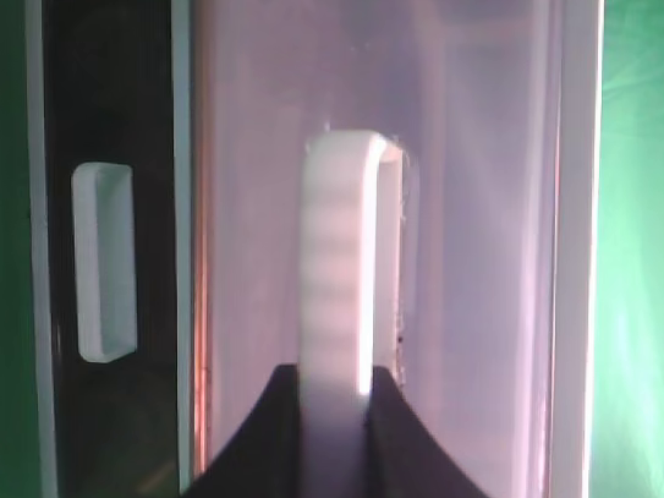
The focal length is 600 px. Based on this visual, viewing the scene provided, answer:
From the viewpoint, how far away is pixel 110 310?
0.30 m

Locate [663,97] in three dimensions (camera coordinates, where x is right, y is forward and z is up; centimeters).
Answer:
(25.2, 45.6, 11.5)

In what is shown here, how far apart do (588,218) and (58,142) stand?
27.1 centimetres

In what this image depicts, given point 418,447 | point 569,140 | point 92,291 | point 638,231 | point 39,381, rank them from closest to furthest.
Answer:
point 418,447 → point 569,140 → point 92,291 → point 39,381 → point 638,231

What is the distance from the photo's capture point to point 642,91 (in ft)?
1.50

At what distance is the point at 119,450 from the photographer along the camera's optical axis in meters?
0.33

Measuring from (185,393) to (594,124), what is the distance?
0.23 metres

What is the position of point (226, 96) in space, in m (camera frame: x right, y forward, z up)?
(-0.052, 0.295, 0.076)

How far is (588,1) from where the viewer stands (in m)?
0.24

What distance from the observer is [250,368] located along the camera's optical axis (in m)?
0.30

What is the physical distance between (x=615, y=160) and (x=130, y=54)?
0.36 m

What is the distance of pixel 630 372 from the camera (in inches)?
18.25

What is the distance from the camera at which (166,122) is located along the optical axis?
308 mm

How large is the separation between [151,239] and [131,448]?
0.366 feet

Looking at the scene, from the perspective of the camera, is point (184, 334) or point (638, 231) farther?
point (638, 231)

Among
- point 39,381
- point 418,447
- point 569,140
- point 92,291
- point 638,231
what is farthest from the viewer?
point 638,231

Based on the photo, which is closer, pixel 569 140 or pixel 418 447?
pixel 418 447

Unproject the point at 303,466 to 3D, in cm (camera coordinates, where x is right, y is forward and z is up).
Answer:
(-0.5, 9.9, -3.5)

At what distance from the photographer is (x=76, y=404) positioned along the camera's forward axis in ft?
1.09

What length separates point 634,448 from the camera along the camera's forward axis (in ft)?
1.53

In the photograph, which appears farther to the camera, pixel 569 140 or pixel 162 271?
pixel 162 271

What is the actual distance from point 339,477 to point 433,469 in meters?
0.02
